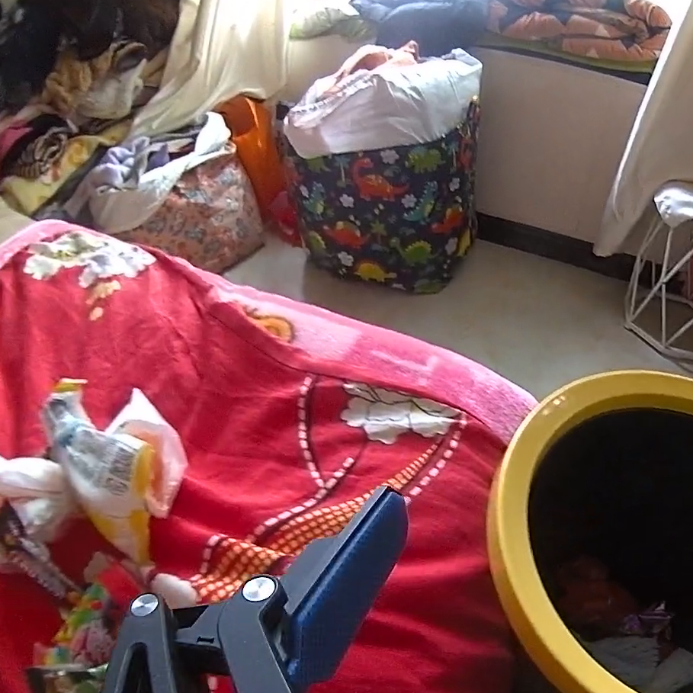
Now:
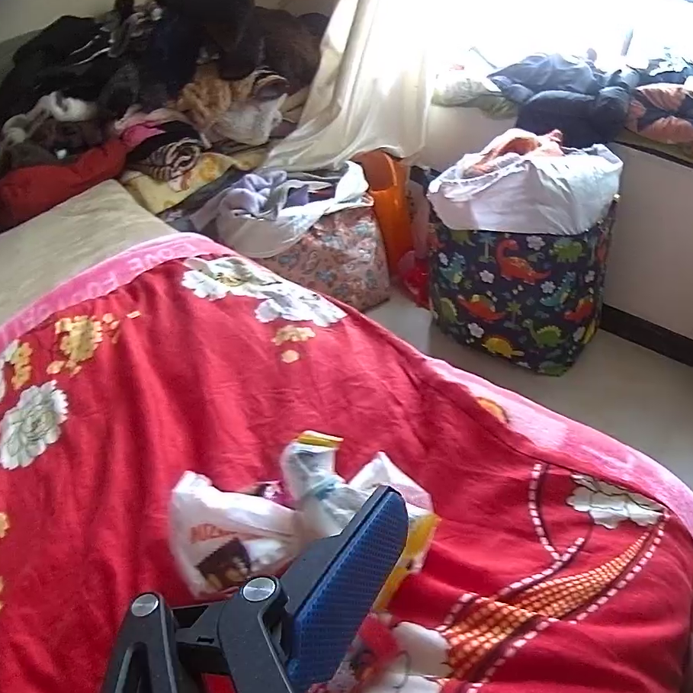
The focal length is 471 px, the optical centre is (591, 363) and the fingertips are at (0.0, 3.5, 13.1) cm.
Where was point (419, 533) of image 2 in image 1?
[142, 468]
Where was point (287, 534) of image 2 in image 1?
[57, 491]
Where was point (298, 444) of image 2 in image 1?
[53, 393]
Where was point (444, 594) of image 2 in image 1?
[196, 538]
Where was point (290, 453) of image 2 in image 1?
[45, 404]
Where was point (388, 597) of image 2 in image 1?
[146, 545]
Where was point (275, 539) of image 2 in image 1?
[46, 498]
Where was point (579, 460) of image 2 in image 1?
[360, 367]
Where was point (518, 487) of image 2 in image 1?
[287, 407]
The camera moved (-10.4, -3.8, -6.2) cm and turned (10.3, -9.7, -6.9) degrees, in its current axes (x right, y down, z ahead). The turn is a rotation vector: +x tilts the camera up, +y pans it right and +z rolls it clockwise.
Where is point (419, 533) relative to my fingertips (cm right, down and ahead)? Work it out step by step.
In image 1: (142, 468)
Lens distortion: too large to triangulate
Depth by eye: about 23.1 cm
Right of the camera: about -9.3 cm
Down from the camera: about 9.2 cm
Offset = (right, down, depth) - fingertips = (-9.3, 9.2, 23.1) - (0.0, 3.5, 13.1) = (-9.3, 5.7, 10.0) cm
Between the fingers? no
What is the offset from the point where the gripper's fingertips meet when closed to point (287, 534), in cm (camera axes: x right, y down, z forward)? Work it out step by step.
In image 1: (57, 491)
Lens distortion: too large to triangulate
Depth by eye: about 21.2 cm
Right of the camera: about -17.2 cm
Down from the camera: about 9.6 cm
Offset = (right, down, depth) - fingertips = (-17.2, 9.6, 21.2) - (0.0, 3.5, 13.1) = (-17.2, 6.1, 8.1) cm
Between the fingers? no
